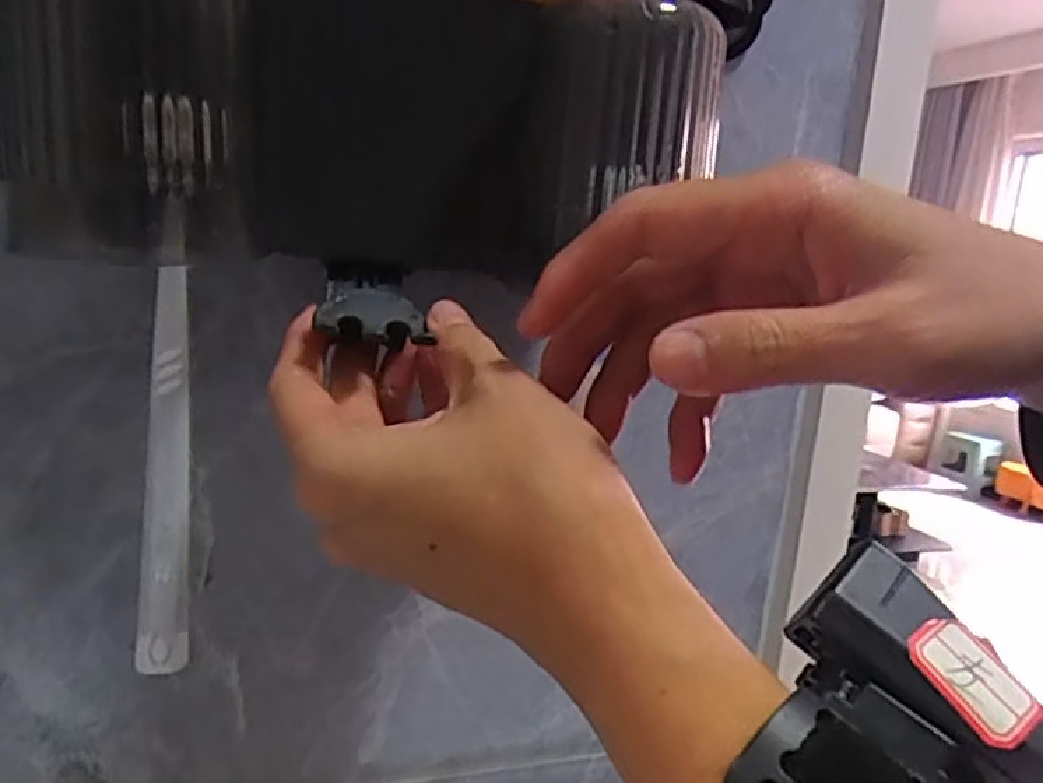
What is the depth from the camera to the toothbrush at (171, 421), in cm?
25.0
